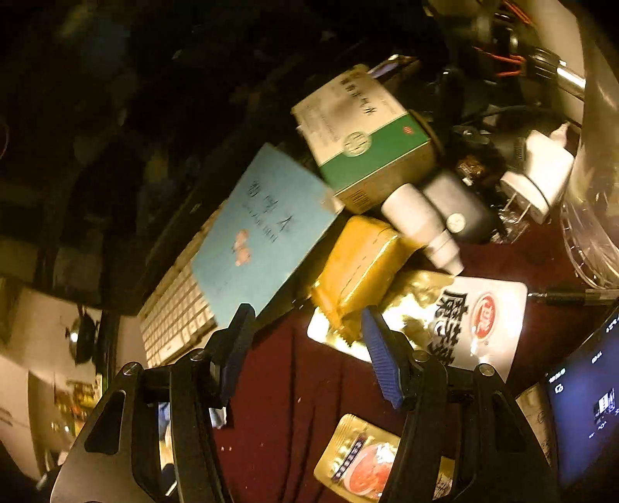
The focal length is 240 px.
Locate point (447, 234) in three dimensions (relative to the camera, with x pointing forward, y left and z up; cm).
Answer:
(12.3, -8.4, 1.1)

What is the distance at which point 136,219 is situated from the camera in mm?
244

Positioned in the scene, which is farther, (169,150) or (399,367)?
(169,150)

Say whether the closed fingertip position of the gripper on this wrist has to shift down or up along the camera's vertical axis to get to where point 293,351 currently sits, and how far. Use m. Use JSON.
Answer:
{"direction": "down", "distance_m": 0.047}

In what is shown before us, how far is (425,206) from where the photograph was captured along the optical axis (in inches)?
4.94

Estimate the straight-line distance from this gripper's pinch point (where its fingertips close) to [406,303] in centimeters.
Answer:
6.4

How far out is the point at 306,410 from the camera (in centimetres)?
15.8

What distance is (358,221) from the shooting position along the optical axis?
154 mm

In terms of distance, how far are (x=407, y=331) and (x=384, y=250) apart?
54 mm

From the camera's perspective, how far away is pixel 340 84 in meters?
0.148

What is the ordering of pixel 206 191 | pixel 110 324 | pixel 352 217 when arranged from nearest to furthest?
pixel 352 217 → pixel 206 191 → pixel 110 324

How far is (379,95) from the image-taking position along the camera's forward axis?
12.8cm

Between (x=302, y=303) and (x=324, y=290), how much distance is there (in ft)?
0.115

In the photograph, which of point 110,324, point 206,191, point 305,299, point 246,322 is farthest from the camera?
point 110,324

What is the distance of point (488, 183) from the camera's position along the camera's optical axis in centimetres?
11.6

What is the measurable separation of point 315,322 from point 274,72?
22.7 cm

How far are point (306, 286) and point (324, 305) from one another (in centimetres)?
3.4

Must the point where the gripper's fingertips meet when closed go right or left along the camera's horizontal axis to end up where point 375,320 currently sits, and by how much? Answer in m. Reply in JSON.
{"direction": "right", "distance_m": 0.030}

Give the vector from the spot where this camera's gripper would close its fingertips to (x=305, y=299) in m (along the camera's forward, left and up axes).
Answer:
(0.065, 0.002, -0.002)

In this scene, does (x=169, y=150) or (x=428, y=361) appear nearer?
(x=428, y=361)

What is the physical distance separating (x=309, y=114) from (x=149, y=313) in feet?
1.372

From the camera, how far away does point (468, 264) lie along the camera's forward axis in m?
0.117

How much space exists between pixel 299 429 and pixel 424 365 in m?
0.142

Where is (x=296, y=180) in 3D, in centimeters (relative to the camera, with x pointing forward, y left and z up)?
(19.2, 0.8, 6.0)

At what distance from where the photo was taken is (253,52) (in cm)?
15.1

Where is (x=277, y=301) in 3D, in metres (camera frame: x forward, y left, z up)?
(0.209, 0.025, -0.044)
